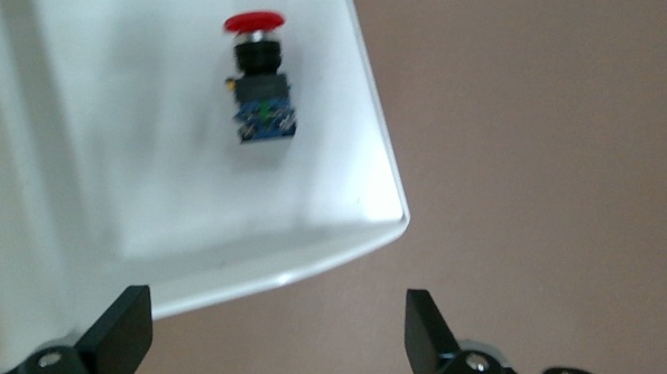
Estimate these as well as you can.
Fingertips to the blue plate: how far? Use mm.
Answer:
I don't see the blue plate anywhere in the frame.
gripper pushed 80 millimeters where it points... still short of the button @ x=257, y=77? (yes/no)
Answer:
yes
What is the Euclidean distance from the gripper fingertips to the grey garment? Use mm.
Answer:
I don't see any grey garment in this image.
